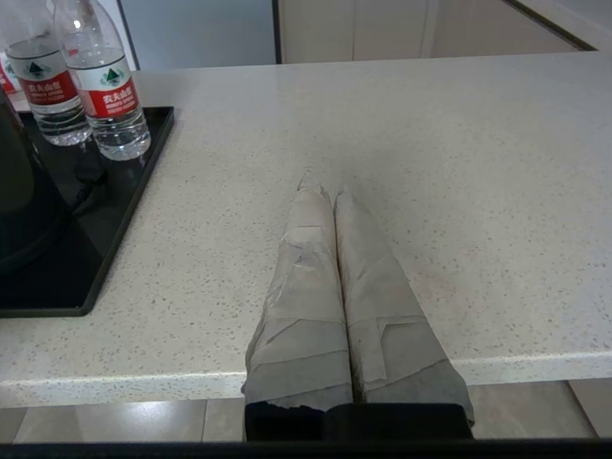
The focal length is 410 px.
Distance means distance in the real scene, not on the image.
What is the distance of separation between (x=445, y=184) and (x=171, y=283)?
29.1 cm

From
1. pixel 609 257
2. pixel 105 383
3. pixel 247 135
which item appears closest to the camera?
pixel 105 383

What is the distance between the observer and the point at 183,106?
0.581 meters

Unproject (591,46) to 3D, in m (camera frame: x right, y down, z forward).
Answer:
(0.566, -0.364, 0.817)

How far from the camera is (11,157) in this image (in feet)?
1.114

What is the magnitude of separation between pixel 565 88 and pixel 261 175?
462mm

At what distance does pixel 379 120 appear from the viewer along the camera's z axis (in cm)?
53.5

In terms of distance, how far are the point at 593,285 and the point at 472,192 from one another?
13.7cm

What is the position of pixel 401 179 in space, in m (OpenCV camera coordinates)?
(0.102, -0.054, 0.443)

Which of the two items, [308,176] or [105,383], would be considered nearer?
[105,383]

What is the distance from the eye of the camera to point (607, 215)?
0.392 meters

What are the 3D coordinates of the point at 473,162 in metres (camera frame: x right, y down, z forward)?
(0.186, -0.074, 0.460)

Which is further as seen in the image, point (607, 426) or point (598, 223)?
point (607, 426)

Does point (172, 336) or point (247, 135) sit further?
point (247, 135)

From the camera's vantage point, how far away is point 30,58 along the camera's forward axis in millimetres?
457

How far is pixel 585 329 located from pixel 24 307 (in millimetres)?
444

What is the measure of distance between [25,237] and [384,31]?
1693 millimetres

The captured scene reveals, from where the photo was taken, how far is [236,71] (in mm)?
673

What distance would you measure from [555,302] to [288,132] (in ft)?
1.129

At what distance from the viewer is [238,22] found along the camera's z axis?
1.555 m

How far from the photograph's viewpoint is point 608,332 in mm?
304

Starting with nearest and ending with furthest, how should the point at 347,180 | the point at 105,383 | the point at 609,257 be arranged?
1. the point at 105,383
2. the point at 609,257
3. the point at 347,180

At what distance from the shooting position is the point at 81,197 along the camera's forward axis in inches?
16.82
